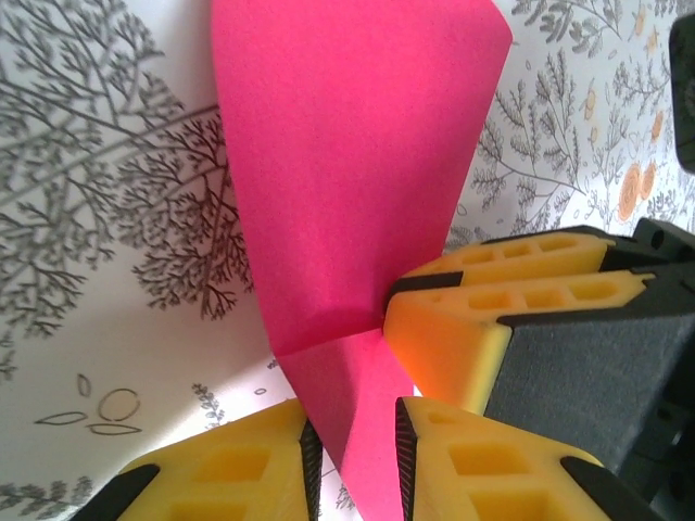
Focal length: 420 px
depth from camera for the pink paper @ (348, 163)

0.108 m

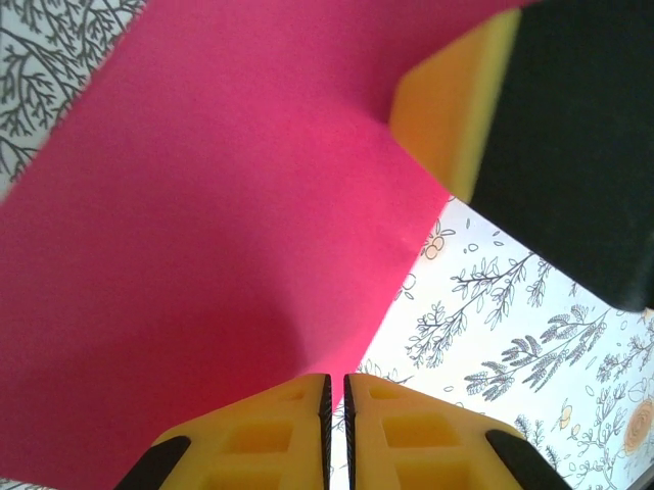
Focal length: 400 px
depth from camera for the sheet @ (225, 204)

0.093 m

